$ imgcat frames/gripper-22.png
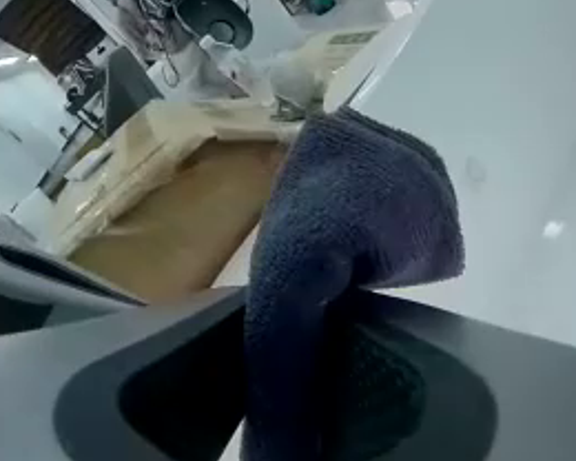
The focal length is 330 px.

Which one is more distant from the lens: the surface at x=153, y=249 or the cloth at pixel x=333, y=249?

the surface at x=153, y=249

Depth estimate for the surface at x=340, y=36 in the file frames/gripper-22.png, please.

733 mm

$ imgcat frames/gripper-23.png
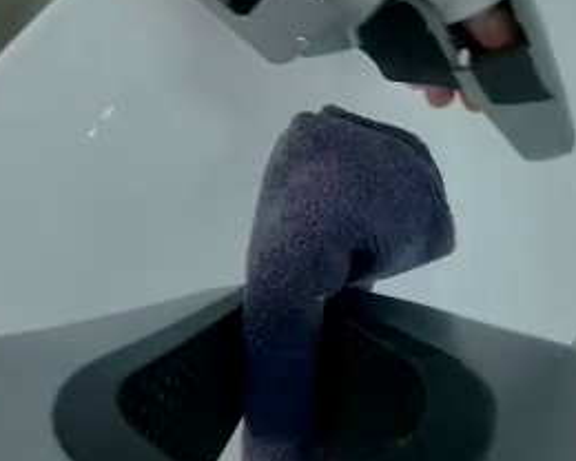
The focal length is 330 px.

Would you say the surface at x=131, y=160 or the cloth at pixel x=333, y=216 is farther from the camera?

the surface at x=131, y=160

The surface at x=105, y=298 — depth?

164 mm

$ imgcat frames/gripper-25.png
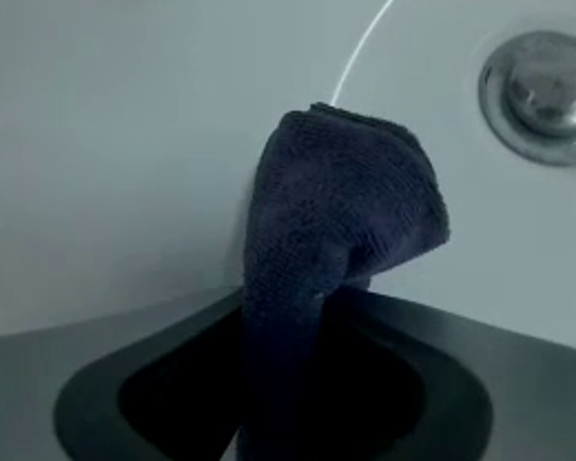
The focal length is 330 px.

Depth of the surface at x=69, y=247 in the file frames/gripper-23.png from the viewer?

151 mm

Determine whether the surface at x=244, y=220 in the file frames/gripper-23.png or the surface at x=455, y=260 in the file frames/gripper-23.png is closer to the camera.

the surface at x=244, y=220 in the file frames/gripper-23.png

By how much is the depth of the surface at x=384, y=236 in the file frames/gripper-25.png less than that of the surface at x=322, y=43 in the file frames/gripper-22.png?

704 mm

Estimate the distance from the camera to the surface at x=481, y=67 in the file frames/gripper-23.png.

91 mm

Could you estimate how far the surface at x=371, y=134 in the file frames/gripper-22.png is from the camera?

76 mm

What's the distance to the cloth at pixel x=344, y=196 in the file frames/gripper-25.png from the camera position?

71 mm

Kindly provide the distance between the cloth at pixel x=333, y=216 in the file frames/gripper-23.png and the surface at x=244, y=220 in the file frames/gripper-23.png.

117 mm

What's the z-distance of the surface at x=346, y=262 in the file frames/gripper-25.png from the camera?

74 mm

